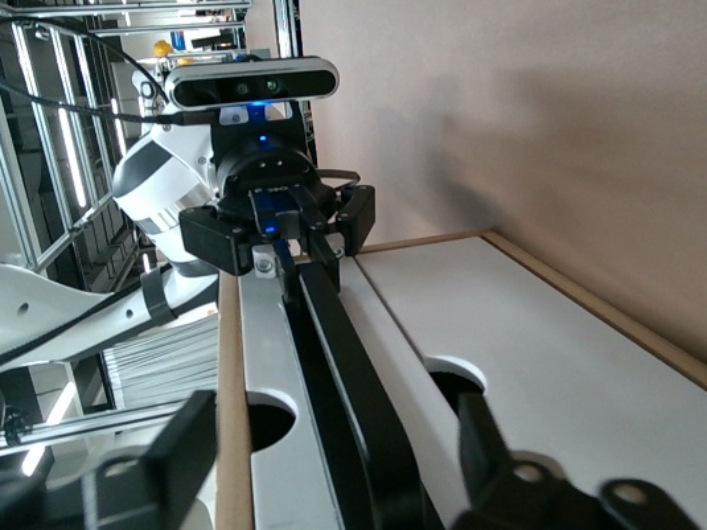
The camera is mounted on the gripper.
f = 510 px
Where's the bar located at <332, 344> relative to you, gripper frame, all three ways? A rough figure will do. Spell it out.
left: zero centimetres, up: two centimetres, forward: two centimetres

